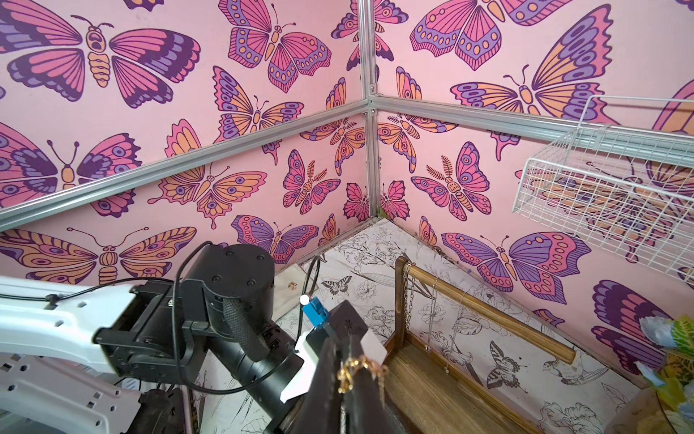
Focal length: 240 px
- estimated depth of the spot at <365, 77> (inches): 29.0
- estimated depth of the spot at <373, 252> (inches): 31.2
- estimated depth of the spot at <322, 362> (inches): 3.1
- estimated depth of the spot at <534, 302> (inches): 23.0
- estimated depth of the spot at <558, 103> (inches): 16.5
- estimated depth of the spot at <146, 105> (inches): 19.6
